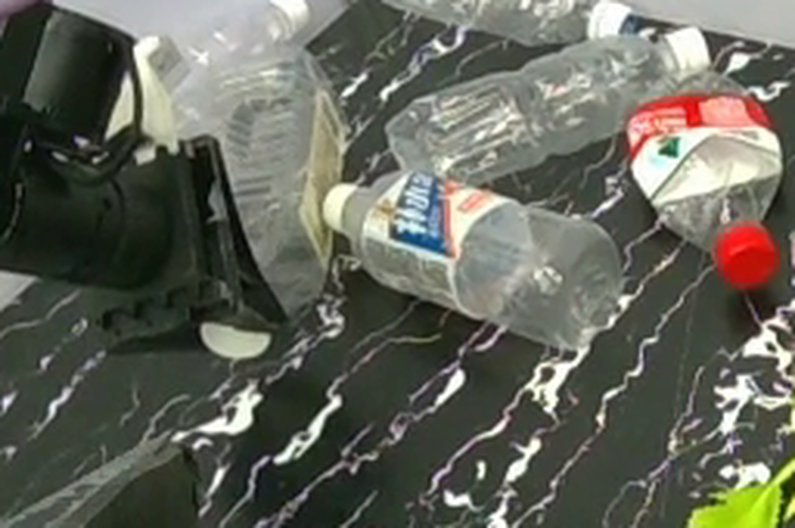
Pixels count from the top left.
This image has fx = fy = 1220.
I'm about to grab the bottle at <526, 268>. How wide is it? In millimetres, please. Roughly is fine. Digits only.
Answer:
70
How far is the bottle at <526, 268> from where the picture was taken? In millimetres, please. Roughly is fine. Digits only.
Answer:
649
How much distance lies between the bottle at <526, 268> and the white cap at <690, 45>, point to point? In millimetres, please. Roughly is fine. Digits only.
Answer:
223
